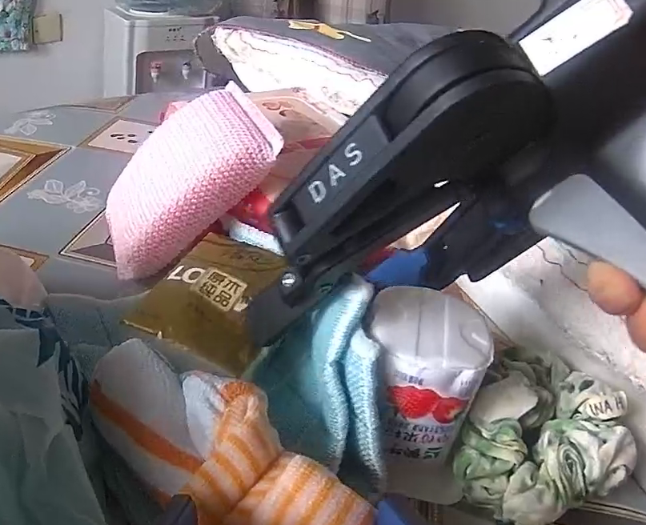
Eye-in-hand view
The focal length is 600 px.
**Is the point at 162,54 in excess of 70 cm from the lens?**
yep

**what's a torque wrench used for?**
It's used to tighten bolts or nuts to a specific amount of torque.

**Looking at this photo, is the green-white scrunched cloth at pixel 544,438 or the point at 254,119 farther from where the picture was taken?**
The point at 254,119 is farther.

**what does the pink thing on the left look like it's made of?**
It looks like a soft, textured woven or knitted fabric.

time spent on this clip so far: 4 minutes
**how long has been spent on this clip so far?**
4 minutes

**Kindly provide the distance between the point at pixel 428,366 and the point at 254,119. In centimetres, please.**
My estimate is 17.5 cm.

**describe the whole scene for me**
A black gripper arm comes in from the right over a cluttered table with a grey patterned covering. Around it are a pink textured item, a gold packet, a light blue cloth, an orange and white striped cloth, a white container with strawberries on it and a scrunched green and white cloth. A white water dispenser stands in the background.

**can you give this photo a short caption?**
A black gripper reaches into a colorful jumble of cloths and packages on a patterned tabletop.

